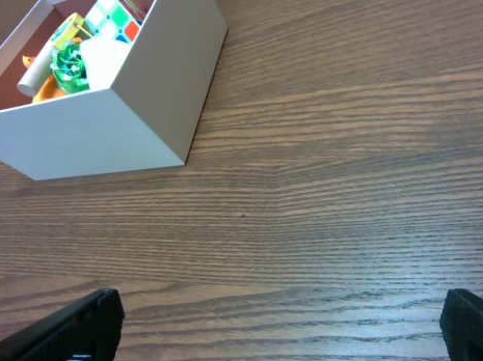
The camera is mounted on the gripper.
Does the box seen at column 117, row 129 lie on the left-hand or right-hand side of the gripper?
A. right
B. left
B.

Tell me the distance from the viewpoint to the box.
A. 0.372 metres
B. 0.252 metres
B.

